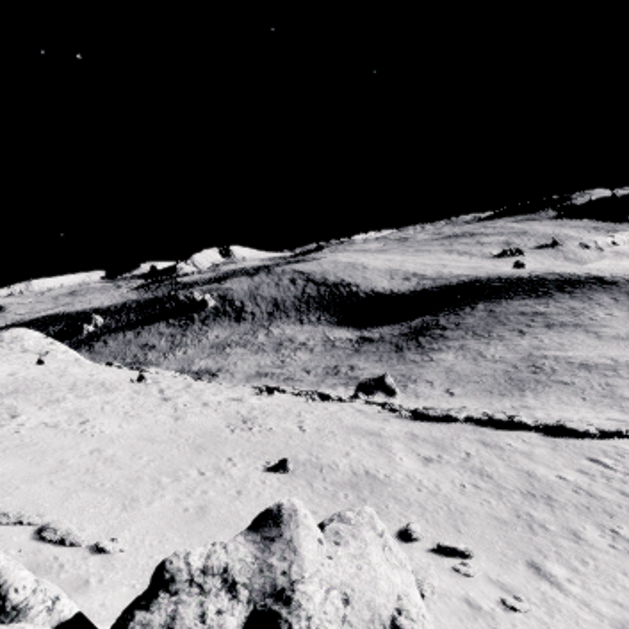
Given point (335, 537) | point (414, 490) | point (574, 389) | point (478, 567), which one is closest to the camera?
point (335, 537)

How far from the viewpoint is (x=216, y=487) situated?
590 inches

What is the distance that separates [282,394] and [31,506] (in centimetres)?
1965

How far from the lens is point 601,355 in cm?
4980

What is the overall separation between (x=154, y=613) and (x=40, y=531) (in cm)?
662

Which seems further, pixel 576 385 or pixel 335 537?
pixel 576 385

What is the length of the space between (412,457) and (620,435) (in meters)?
9.56

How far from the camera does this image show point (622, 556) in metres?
13.0

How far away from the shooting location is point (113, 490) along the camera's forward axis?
543 inches

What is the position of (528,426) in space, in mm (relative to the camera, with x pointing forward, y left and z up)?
(23607, -8531, -4303)

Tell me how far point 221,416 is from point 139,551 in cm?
1231

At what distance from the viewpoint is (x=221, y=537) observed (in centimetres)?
1207

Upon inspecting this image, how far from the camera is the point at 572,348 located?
54367mm

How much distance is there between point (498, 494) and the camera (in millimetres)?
16042

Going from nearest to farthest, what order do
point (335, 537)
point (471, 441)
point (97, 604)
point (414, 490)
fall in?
point (335, 537), point (97, 604), point (414, 490), point (471, 441)

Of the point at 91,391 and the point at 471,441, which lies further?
the point at 91,391

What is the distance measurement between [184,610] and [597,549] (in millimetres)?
10908

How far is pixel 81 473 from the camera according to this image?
14.8 metres

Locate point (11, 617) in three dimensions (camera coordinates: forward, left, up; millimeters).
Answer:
(5481, 2632, -2575)

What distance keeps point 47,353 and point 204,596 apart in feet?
135

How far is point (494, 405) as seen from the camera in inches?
1554

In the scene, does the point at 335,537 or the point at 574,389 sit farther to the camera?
the point at 574,389

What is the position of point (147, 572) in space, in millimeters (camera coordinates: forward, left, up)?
(10198, 2742, -4138)
